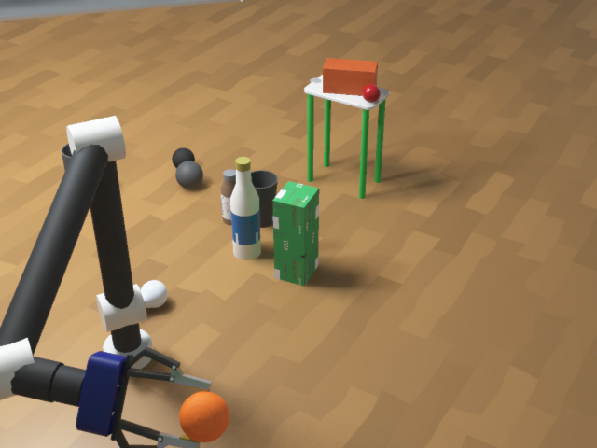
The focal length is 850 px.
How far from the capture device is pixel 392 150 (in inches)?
86.45

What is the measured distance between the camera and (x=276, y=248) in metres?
1.720

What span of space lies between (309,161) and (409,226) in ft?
0.987

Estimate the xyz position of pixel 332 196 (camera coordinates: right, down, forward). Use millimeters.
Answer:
(81, -66, 2021)

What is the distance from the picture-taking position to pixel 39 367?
1.056 metres

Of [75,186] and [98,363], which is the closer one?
[98,363]

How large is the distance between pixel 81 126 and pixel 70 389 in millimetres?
422

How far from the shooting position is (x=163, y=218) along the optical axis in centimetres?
194.7

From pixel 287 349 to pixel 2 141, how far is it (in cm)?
110.0

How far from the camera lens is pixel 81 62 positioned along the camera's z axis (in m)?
2.648

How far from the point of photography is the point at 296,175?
2097mm

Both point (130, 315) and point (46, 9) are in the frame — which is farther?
point (46, 9)

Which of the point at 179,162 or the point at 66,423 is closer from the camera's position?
the point at 66,423

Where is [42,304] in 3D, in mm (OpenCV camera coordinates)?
(-338, 107, 1118)

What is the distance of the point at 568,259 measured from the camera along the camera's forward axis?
5.959ft

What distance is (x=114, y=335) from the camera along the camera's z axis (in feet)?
4.994

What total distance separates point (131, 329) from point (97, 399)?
478mm
